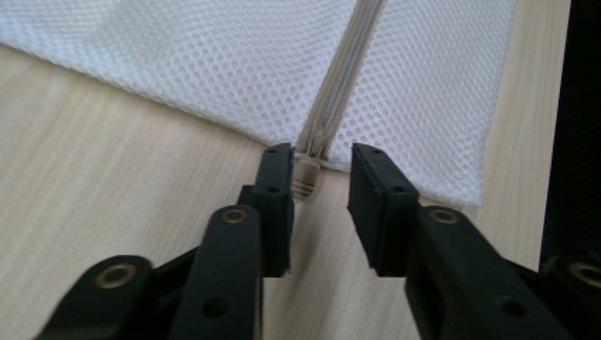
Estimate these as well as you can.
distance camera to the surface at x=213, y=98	13.5 centimetres
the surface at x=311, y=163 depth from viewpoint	12.4 centimetres
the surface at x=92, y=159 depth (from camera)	12.8 centimetres
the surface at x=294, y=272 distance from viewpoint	12.5 centimetres
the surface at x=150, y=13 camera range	14.5 centimetres
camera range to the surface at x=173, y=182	13.0 centimetres
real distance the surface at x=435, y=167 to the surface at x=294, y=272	7.8 centimetres
